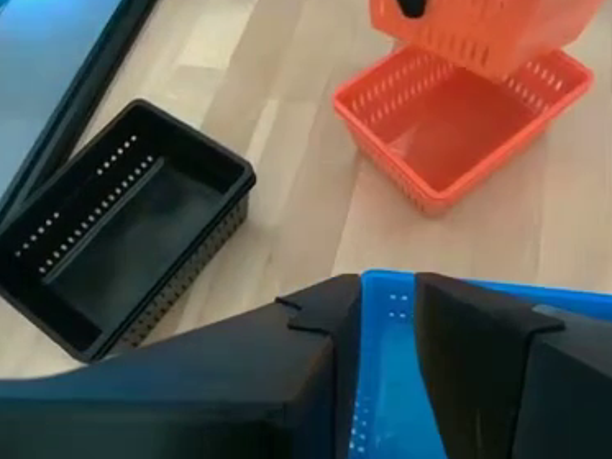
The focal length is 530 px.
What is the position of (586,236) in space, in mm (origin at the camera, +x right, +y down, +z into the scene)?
(200, 5, 366)

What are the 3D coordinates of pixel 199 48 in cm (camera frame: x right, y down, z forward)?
(-10.0, -17.1, 50.1)

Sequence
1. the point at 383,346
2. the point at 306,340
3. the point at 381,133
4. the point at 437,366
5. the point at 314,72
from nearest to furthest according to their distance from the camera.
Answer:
1. the point at 306,340
2. the point at 437,366
3. the point at 383,346
4. the point at 381,133
5. the point at 314,72

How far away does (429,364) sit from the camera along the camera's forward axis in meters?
0.092

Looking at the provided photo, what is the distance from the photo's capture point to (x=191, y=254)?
345 millimetres

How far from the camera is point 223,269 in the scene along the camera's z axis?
15.26 inches

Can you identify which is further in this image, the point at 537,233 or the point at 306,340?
the point at 537,233

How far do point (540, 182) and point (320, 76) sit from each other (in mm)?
208

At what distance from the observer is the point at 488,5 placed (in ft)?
0.889

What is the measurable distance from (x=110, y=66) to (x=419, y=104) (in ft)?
0.924

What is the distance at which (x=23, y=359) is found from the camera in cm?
38.1

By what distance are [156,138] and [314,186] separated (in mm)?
125

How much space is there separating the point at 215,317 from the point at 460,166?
0.700 ft

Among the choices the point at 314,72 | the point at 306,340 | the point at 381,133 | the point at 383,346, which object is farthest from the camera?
the point at 314,72

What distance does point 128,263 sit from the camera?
15.53 inches

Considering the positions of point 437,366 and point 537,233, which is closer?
point 437,366

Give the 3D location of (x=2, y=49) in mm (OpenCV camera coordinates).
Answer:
(-1046, -622, 1867)

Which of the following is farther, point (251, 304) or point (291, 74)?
point (291, 74)

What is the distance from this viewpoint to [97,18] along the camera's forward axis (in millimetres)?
1893

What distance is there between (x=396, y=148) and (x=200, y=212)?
0.524ft

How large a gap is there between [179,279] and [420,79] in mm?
240

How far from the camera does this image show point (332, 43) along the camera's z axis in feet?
1.589

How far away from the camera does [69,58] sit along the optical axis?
1815 mm
